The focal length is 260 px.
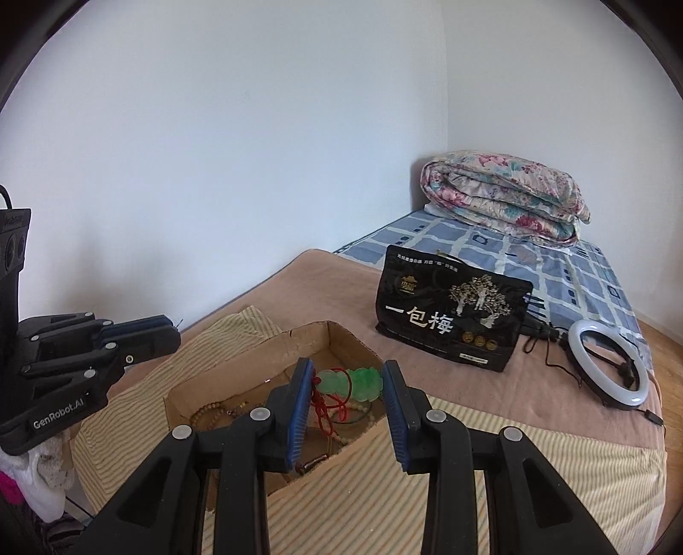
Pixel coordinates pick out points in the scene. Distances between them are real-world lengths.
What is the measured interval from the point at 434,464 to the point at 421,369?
1.094 ft

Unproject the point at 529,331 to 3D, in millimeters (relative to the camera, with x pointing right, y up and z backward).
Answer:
(359, -67, -410)

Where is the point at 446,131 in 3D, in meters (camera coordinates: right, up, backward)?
(0.585, 0.940, -1.196)

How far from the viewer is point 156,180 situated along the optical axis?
0.325m

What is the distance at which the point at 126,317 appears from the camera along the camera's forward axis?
35.6cm

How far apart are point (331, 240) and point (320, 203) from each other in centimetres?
12.6

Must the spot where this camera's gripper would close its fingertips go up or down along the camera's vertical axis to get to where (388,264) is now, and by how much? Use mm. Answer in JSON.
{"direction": "up", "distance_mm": 87}

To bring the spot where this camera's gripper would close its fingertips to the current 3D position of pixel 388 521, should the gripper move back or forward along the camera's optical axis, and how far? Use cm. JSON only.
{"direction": "forward", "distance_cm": 6.7}

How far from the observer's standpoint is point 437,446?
0.220 feet

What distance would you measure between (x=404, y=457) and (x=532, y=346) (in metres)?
0.470

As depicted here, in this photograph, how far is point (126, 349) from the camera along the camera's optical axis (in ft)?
0.350

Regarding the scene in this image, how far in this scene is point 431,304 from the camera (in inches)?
15.35

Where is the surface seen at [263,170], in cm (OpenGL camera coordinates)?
(-16.9, 26.6, -49.4)

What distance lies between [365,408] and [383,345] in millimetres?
134

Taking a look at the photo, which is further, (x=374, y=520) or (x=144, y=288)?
(x=144, y=288)

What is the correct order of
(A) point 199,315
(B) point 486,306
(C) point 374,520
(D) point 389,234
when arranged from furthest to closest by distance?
(D) point 389,234
(A) point 199,315
(B) point 486,306
(C) point 374,520

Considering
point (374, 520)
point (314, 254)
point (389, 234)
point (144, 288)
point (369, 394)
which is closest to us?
point (369, 394)

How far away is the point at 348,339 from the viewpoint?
1.170 feet

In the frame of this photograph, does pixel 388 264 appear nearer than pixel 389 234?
Yes

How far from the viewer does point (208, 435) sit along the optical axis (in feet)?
0.229

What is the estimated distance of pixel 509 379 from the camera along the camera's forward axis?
34.3cm

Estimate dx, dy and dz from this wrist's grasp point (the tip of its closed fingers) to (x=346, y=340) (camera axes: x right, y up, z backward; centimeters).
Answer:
(0.3, -2.5, -23.3)

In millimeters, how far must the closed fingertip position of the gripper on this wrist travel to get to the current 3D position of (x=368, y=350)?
202

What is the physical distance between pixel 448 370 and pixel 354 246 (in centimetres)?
50.7

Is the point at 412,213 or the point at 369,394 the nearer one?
the point at 369,394

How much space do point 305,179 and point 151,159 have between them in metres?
0.372

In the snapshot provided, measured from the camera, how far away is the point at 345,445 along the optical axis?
27.4 cm
